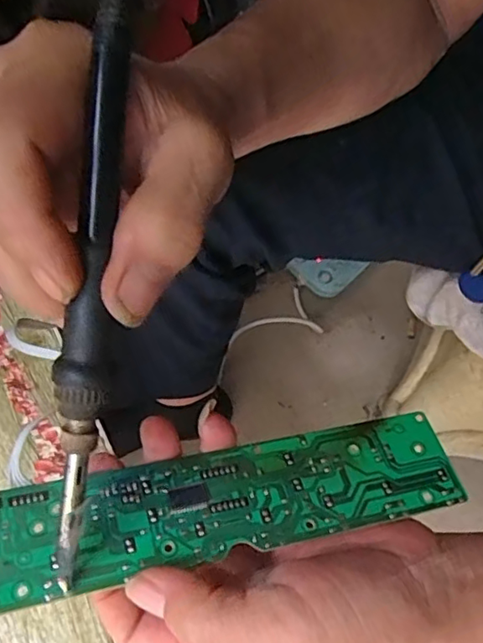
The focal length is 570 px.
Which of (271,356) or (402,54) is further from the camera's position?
(271,356)

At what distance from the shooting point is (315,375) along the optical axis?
840 mm

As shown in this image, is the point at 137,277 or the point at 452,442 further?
the point at 452,442

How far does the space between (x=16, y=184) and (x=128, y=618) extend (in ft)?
0.54

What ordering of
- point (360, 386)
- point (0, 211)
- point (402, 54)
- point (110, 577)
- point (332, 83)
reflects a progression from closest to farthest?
point (0, 211)
point (110, 577)
point (332, 83)
point (402, 54)
point (360, 386)

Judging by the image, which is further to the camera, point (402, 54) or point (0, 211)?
point (402, 54)

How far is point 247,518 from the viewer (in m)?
0.23

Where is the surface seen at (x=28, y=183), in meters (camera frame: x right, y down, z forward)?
(-0.059, -0.038, 0.158)

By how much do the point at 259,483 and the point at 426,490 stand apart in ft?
0.24

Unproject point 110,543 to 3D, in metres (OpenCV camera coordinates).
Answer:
(-0.051, 0.086, 0.214)

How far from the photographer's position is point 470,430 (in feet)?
2.25

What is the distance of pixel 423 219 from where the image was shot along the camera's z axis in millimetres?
420

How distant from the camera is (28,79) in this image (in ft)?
0.53

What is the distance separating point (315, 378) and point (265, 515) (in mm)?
617

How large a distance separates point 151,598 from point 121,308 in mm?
107

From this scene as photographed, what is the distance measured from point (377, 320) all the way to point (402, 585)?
709 millimetres

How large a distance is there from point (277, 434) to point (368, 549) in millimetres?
589

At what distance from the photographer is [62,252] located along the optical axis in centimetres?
16.7

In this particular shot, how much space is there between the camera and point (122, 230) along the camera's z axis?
17.6cm

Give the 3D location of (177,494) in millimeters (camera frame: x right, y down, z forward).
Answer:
(-27, 72, 230)

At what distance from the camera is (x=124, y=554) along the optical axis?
0.21m

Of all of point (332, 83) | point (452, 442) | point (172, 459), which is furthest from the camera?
point (452, 442)

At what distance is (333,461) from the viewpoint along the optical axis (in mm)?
250
